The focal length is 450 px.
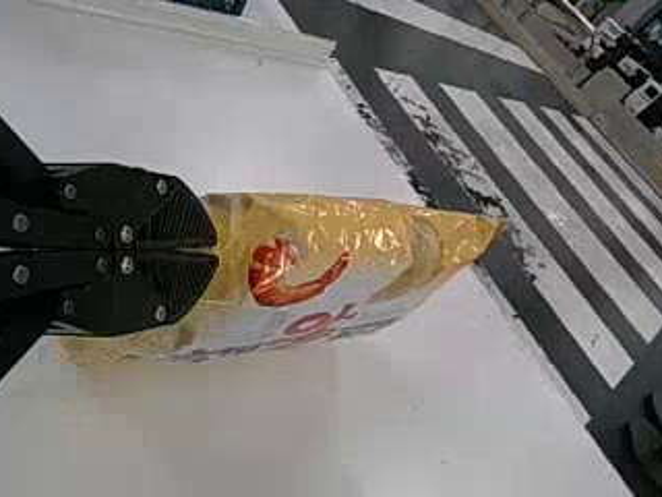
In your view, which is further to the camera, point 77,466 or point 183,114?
point 183,114

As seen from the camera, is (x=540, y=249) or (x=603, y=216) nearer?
(x=540, y=249)

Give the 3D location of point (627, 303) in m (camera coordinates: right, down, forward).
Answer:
(1.874, 0.347, 2.717)

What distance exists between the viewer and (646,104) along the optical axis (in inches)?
284.65

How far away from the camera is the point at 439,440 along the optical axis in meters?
0.398

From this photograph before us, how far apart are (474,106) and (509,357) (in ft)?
10.788

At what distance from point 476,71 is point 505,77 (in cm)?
63.8

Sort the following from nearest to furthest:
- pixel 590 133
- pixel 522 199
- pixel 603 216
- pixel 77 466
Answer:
pixel 77 466, pixel 522 199, pixel 603 216, pixel 590 133

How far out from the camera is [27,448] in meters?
0.254

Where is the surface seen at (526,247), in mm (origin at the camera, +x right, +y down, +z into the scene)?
(1092, -6, 2446)

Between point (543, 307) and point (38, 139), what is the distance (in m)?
2.213

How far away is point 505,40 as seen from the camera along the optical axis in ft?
18.587

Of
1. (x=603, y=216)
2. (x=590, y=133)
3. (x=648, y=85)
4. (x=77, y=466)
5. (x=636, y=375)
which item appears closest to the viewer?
(x=77, y=466)

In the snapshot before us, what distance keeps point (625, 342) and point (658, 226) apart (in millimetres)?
2542

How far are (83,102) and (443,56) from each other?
3.876 metres

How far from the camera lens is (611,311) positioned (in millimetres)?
2518

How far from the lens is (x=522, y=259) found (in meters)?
2.328

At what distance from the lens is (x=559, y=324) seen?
2.139 m

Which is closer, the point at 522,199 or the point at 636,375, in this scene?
the point at 636,375

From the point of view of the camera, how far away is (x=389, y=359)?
42.5 cm

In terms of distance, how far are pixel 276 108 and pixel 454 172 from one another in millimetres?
2109

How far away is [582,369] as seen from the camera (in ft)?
6.571

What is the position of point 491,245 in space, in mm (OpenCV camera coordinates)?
(820, -16, 2251)
